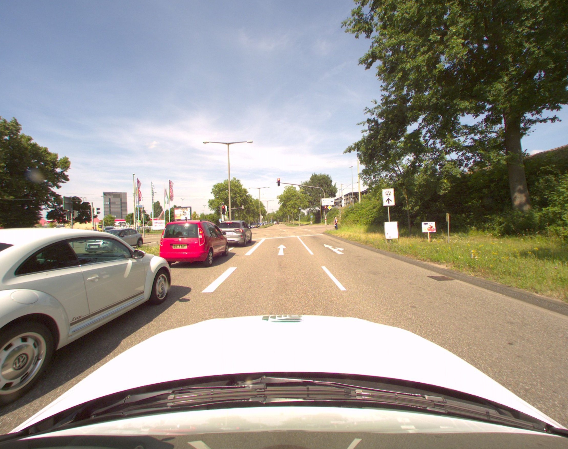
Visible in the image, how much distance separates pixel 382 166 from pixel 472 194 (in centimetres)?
711

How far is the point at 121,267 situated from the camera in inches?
142

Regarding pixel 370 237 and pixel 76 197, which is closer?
pixel 370 237

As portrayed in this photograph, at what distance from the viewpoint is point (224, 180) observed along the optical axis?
6565 centimetres

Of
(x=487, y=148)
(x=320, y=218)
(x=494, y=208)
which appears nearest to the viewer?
(x=487, y=148)

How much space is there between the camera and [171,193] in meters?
56.3

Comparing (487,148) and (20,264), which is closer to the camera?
(20,264)

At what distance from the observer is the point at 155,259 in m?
4.61

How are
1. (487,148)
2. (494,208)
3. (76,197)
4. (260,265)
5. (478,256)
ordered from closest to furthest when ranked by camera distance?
(478,256), (260,265), (487,148), (494,208), (76,197)

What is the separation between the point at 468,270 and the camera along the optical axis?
6459 mm

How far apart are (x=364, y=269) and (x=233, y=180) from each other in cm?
6325

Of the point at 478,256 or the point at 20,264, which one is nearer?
the point at 20,264

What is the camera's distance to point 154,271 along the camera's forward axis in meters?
4.47

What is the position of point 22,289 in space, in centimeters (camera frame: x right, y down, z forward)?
(-244, 60, 226)

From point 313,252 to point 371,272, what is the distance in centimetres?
514

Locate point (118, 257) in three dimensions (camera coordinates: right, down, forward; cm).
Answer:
(-264, 52, 388)

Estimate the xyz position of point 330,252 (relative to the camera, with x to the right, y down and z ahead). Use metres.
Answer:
(2.21, 1.32, 11.99)

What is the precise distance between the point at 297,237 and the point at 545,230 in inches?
604

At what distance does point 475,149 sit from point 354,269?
9.86 metres

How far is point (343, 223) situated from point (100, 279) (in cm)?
3181

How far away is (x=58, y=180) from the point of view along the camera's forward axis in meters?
48.7

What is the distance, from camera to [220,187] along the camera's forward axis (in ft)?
209

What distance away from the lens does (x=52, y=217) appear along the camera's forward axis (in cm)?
4986
